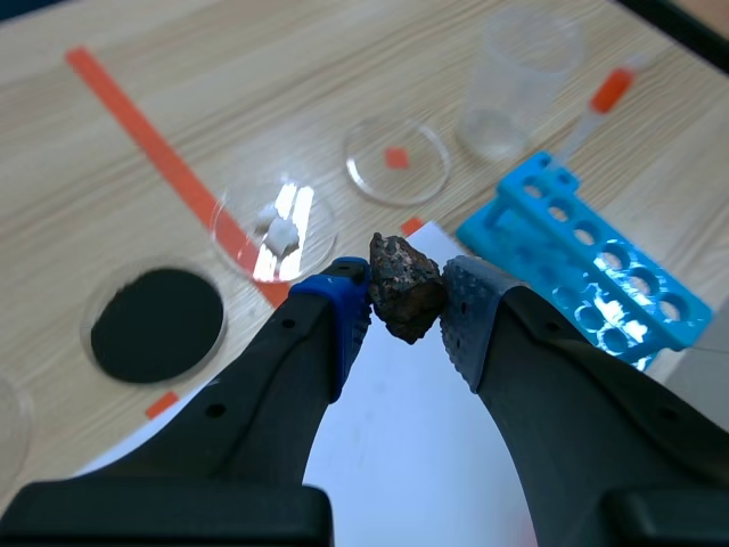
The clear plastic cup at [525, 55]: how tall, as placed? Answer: ~9.3 centimetres
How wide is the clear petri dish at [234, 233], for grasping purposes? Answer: ~9.0 centimetres
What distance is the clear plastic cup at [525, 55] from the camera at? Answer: ~36.7 centimetres
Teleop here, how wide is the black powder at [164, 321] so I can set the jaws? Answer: ~8.2 centimetres
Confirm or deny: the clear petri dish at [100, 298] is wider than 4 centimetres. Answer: yep
